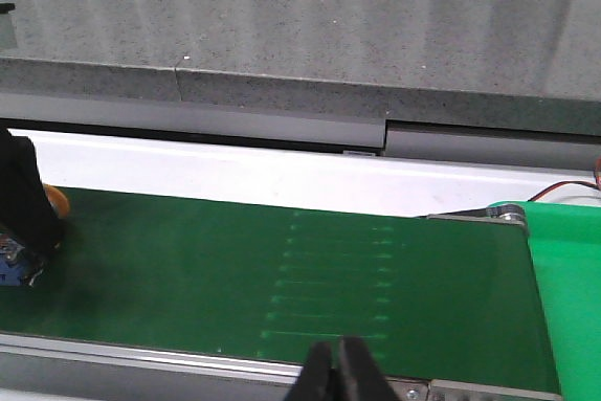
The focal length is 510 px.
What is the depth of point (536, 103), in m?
0.519
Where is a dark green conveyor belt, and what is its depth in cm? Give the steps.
Position in the image: (165, 272)
Opposite edges: (56, 257), (540, 309)
Size in the image = √((540 - 56)² + (309 - 257)²) = 487 px
True size ≈ 34.5 cm
Depth = focal length · true size / size in the image = 510 · 34.5 / 487 = 36.1 cm
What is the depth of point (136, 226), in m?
0.405
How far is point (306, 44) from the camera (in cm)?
59.6
